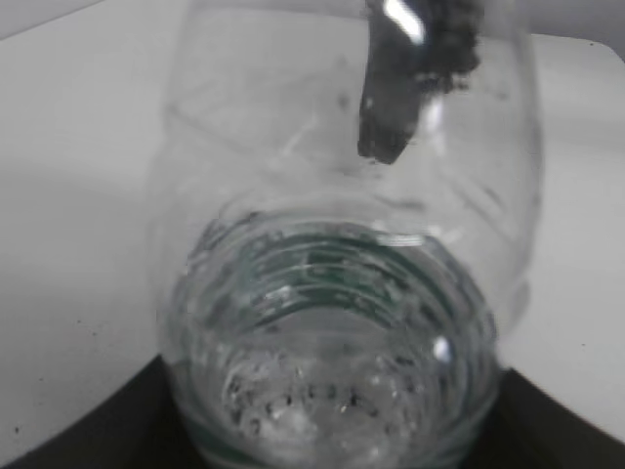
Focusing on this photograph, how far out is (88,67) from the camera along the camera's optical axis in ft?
1.141

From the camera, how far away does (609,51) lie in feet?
1.392

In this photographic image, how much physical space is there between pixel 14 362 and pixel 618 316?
0.212 metres

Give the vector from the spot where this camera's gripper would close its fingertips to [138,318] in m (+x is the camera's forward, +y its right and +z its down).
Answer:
(0.052, -0.065, 0.000)

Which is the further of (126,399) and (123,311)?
(123,311)

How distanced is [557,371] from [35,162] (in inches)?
9.91

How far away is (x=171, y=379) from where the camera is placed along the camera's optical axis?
9.2 centimetres

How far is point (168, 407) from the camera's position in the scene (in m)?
0.088

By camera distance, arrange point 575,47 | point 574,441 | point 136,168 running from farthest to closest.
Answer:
point 575,47 > point 136,168 > point 574,441

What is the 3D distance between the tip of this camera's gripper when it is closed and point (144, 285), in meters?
0.094

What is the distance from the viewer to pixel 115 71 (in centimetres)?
34.4

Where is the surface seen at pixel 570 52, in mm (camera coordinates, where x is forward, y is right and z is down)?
(417, 222, -143)

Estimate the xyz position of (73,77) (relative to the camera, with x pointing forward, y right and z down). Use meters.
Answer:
(0.333, -0.164, -0.097)

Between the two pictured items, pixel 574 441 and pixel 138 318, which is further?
pixel 138 318

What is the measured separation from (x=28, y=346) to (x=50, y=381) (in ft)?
0.059

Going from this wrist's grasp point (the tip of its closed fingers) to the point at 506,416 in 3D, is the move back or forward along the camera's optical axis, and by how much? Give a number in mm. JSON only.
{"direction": "back", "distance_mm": 40}

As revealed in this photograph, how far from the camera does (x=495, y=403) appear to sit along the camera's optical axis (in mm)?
84

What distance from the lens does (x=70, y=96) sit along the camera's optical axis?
1.017 ft

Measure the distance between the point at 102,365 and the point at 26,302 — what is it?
0.044 m

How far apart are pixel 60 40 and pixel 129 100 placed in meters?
0.132

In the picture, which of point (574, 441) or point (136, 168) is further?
point (136, 168)

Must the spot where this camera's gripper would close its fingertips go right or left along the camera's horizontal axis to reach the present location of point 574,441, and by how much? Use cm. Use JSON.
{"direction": "right", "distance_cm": 3.6}

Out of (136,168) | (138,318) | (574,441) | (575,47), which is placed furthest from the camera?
(575,47)

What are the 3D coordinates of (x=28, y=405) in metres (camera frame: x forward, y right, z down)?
(0.144, -0.084, 0.055)

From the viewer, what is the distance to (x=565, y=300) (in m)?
0.187

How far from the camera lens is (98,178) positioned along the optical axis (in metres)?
0.240

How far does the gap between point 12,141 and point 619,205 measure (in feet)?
1.039
